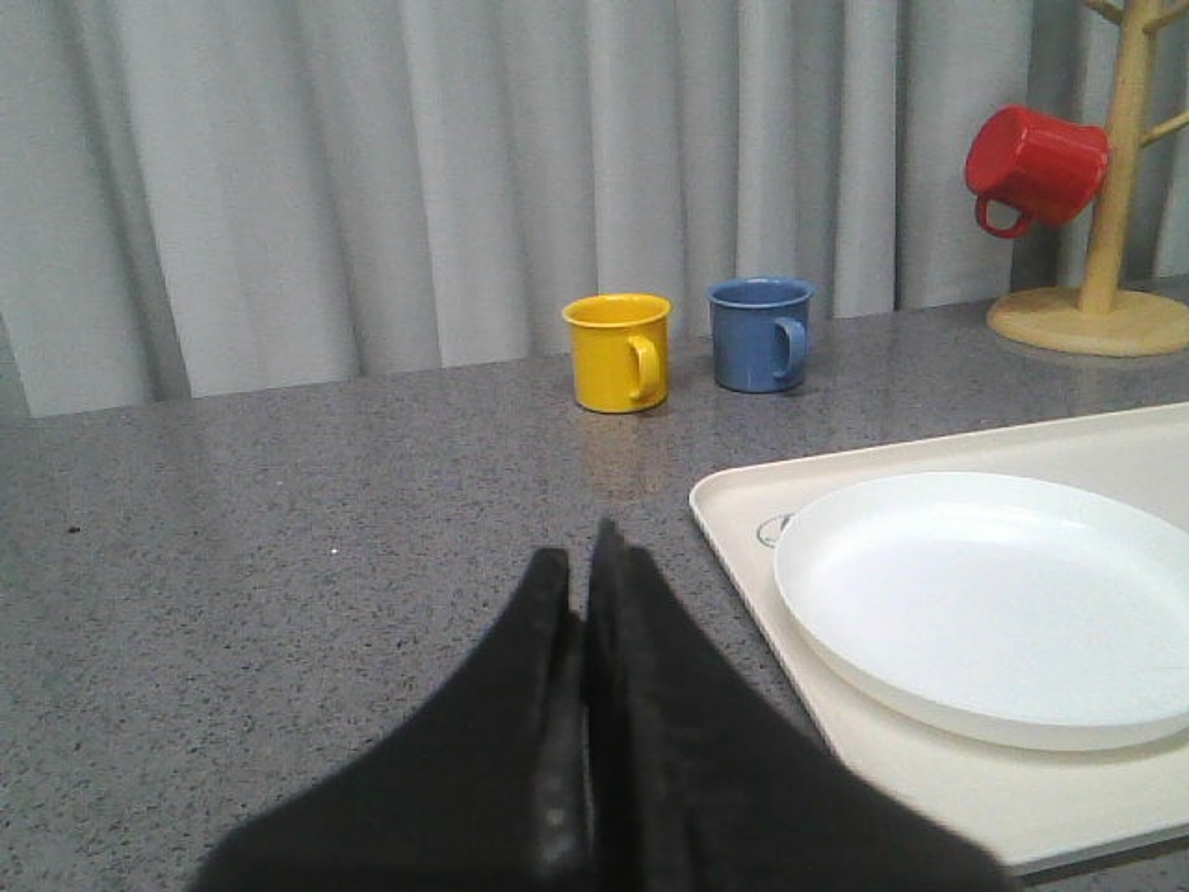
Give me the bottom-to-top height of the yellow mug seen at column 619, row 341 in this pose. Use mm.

70

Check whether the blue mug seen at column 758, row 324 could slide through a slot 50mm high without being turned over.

no

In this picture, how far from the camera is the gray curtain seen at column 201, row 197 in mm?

693

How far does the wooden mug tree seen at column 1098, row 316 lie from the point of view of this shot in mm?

729

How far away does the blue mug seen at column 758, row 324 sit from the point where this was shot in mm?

643

